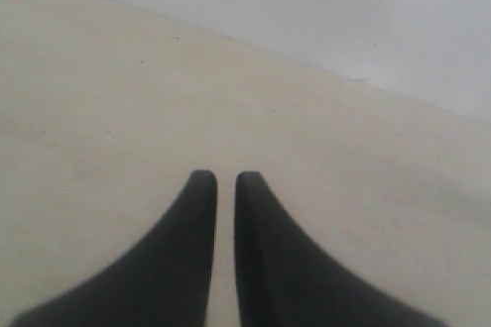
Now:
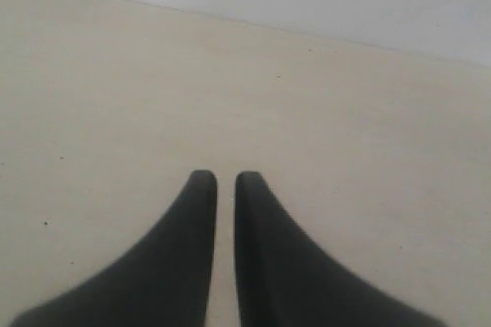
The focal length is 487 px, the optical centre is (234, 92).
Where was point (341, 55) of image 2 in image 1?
[200, 47]
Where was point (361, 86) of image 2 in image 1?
[215, 80]
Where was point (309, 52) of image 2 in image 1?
[169, 39]
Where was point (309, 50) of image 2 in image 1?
[169, 37]
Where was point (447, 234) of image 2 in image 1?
hidden
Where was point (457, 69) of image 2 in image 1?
[303, 73]
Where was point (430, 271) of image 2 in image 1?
hidden
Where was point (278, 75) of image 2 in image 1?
[133, 60]
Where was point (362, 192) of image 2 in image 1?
hidden
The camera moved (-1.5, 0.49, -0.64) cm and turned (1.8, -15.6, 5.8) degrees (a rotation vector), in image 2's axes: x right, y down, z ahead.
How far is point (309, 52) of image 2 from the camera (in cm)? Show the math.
Same point in image 1: (169, 39)
Lens distortion: small
Without the rotation = (169, 39) rotated by (-1.8, 15.6, -5.8) degrees = (298, 55)
Shift in x = 298 - 309 = -11 px
Pixels from centre = 298 - 234 = 64 px
Depth = (focal length * move right - pixels from centre * move ahead) / shift = (487 * (-1.5) - 64 * (-0.64)) / (-11) = (-730.5 - (-40.96)) / (-11) = -689.54 / (-11) = 62.7 cm
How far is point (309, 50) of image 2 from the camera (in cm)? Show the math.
Same point in image 1: (169, 37)
Lens distortion: small
Without the rotation = (169, 37) rotated by (-1.8, 15.6, -5.8) degrees = (298, 53)
Shift in x = 298 - 309 = -11 px
Pixels from centre = 298 - 234 = 64 px
Depth = (focal length * move right - pixels from centre * move ahead) / shift = (487 * (-1.5) - 64 * (-0.64)) / (-11) = (-730.5 - (-40.96)) / (-11) = -689.54 / (-11) = 62.7 cm
